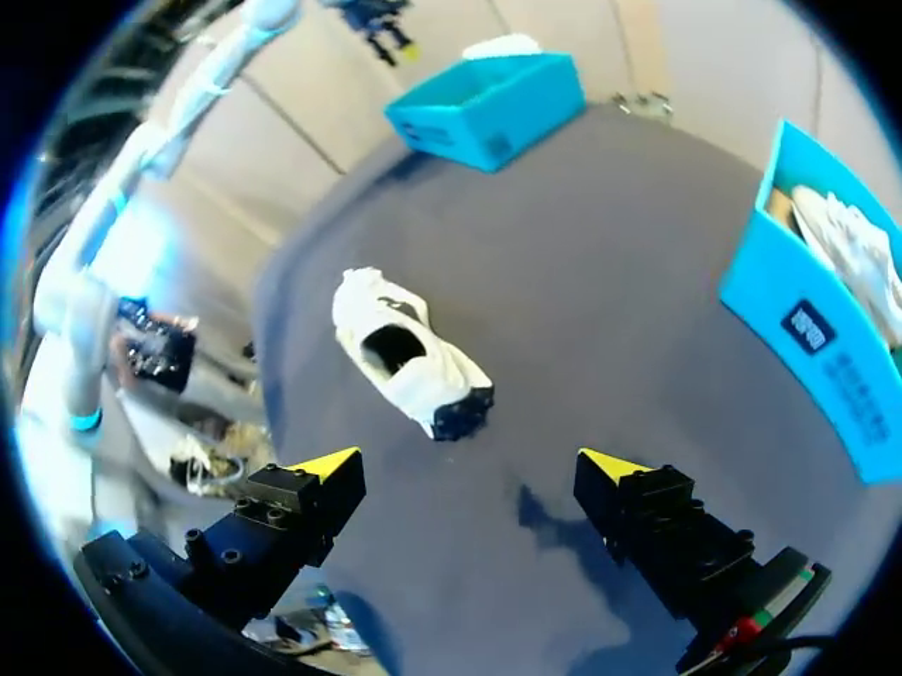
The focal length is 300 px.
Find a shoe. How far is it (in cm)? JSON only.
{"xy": [427, 379], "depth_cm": 23.9}
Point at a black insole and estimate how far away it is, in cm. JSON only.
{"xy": [396, 345], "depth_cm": 33.3}
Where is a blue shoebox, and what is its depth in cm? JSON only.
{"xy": [477, 113], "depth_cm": 36.0}
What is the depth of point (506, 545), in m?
0.251
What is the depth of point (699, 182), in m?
0.296
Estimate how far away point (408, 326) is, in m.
0.285
